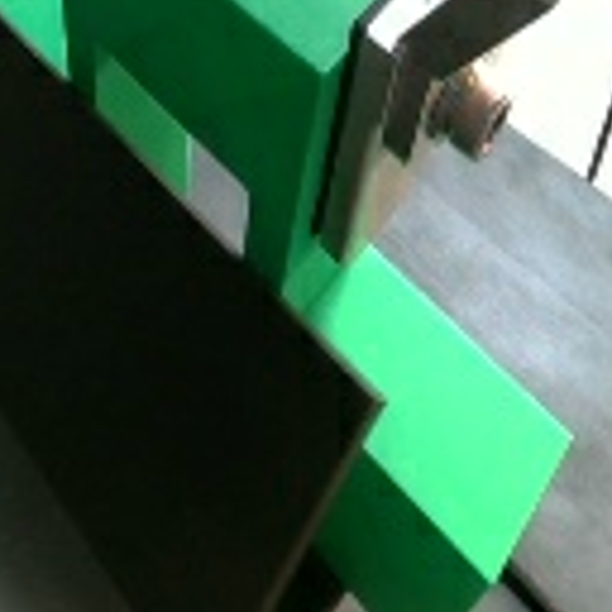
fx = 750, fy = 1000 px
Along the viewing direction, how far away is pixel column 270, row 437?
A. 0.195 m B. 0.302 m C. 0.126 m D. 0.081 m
C

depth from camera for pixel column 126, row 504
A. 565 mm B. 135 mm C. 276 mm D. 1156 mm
B

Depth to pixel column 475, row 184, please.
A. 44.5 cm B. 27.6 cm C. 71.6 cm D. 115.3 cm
A

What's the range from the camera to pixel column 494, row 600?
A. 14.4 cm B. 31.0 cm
B

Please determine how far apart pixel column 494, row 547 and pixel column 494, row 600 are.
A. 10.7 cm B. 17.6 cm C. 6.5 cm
B

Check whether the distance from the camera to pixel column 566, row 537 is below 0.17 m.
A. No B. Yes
A

